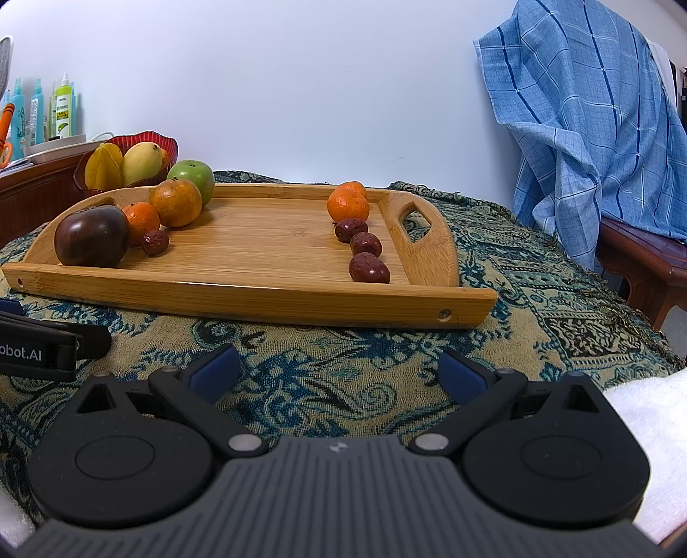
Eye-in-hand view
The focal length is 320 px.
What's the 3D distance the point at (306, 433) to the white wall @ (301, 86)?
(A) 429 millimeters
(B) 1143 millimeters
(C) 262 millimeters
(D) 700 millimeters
(D) 700 millimeters
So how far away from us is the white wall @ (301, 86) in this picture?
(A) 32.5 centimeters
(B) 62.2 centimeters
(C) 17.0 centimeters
(B) 62.2 centimeters
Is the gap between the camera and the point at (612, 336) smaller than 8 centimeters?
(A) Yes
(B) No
(B) No
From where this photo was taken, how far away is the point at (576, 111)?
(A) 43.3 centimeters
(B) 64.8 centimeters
(A) 43.3 centimeters
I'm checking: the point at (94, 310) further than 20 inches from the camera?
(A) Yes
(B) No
(B) No
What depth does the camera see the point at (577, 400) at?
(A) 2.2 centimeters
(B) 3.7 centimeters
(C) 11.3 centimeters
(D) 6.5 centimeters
(D) 6.5 centimeters
